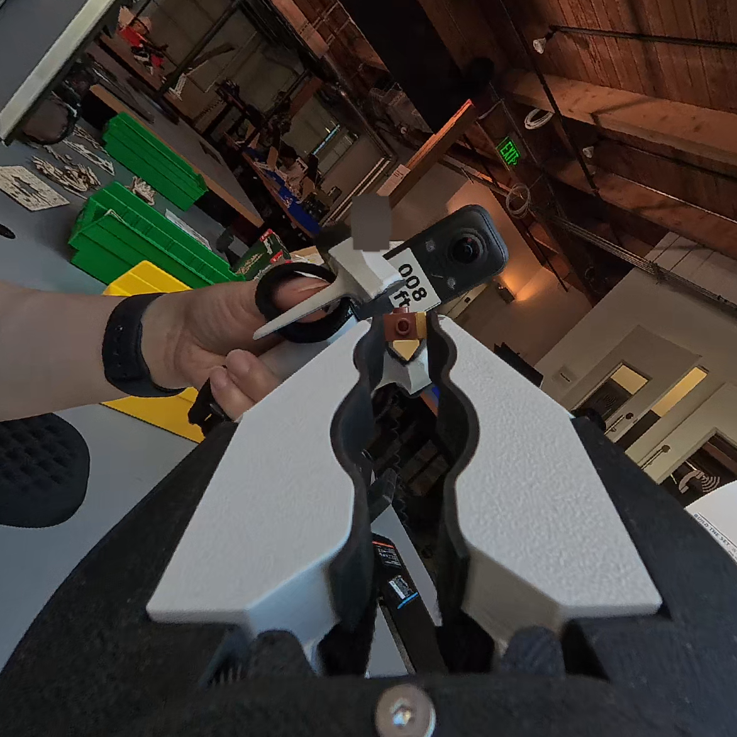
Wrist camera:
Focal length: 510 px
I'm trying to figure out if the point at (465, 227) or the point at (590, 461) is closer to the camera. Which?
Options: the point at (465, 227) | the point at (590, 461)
the point at (590, 461)
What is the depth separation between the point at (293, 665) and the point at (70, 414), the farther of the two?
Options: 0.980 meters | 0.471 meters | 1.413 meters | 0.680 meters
0.471 meters
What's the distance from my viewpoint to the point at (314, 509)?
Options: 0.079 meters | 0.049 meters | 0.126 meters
0.079 meters
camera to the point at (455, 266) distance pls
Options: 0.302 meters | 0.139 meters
0.302 meters
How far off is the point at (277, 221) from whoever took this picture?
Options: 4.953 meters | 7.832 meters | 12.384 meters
4.953 meters
